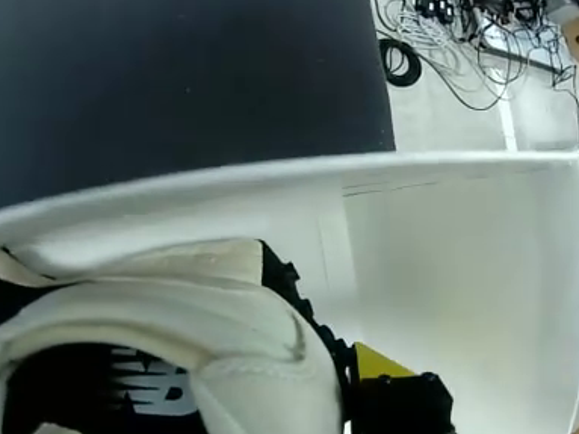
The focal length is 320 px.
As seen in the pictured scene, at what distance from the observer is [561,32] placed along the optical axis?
110.8cm

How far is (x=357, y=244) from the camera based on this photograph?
0.172 metres

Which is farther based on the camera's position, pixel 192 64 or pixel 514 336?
pixel 192 64

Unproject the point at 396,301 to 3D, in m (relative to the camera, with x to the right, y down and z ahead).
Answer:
(0.049, 0.039, 0.138)

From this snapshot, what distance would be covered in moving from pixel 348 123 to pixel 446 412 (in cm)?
16.0

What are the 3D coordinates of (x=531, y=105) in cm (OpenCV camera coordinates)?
(114.6, -56.7, 114.5)

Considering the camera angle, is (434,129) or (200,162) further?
(434,129)

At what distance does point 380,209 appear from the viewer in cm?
14.1

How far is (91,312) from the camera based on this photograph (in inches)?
3.02

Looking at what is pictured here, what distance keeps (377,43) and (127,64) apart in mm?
161

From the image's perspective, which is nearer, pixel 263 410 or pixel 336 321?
pixel 263 410

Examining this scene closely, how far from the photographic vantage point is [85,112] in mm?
157

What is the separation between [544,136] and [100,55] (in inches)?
68.26

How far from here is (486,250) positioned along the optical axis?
0.252ft

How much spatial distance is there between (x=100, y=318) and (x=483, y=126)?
1.375m

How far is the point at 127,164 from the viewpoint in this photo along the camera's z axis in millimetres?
162

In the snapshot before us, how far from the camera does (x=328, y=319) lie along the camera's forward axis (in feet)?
0.583

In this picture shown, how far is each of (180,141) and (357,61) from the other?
119mm

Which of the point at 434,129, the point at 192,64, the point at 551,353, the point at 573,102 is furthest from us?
the point at 573,102

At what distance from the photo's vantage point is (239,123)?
0.565 feet

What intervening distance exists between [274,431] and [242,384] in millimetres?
13

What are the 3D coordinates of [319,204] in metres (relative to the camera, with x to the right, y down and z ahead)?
(0.017, -0.007, 0.175)

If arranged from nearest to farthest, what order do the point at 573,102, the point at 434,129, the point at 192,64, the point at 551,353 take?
the point at 551,353 → the point at 192,64 → the point at 434,129 → the point at 573,102
